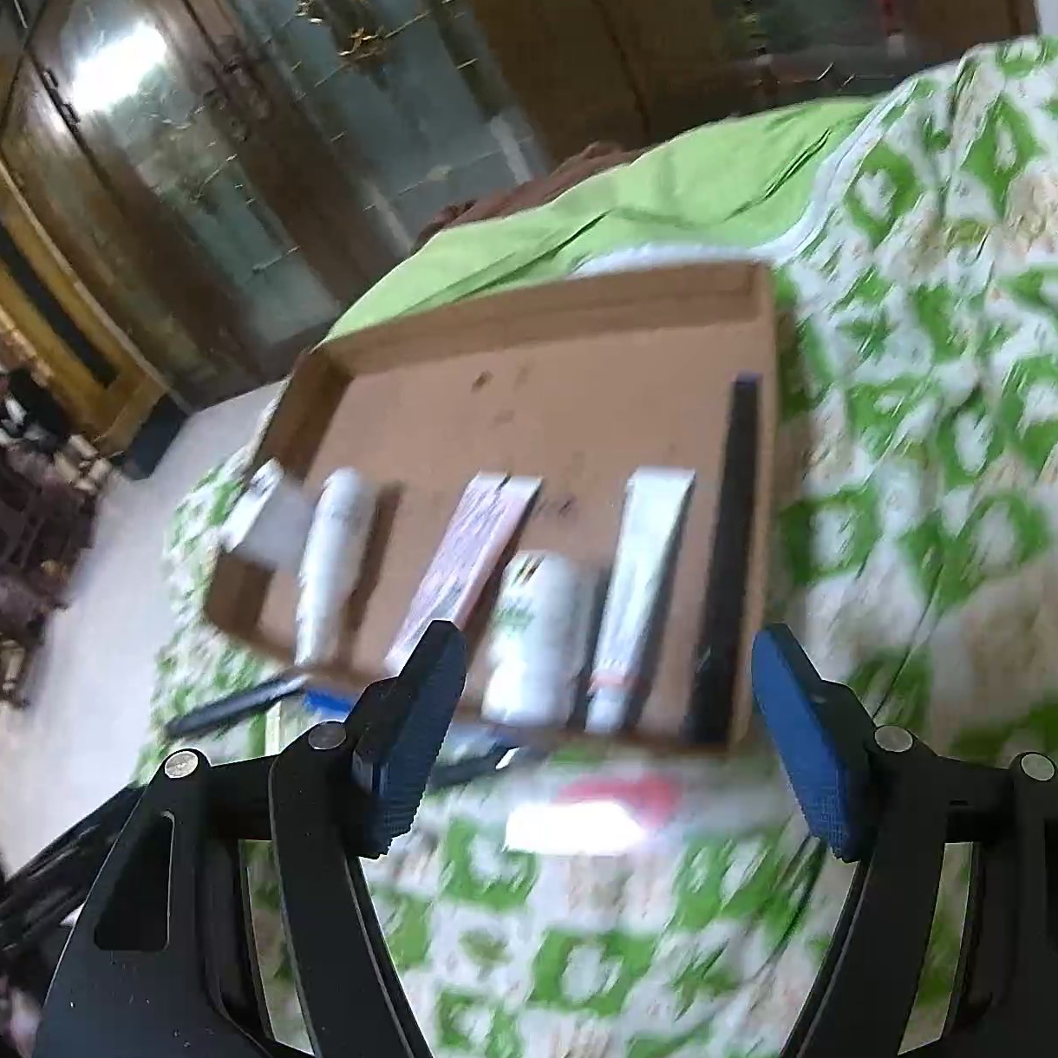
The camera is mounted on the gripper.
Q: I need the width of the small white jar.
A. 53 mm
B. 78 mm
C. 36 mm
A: C
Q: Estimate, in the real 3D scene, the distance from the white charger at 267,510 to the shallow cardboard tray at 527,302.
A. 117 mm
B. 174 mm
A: B
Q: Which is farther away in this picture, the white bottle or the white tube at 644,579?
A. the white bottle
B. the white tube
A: A
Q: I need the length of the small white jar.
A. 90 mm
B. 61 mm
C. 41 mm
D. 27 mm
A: B
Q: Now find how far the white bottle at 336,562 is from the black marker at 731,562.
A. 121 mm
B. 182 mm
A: B
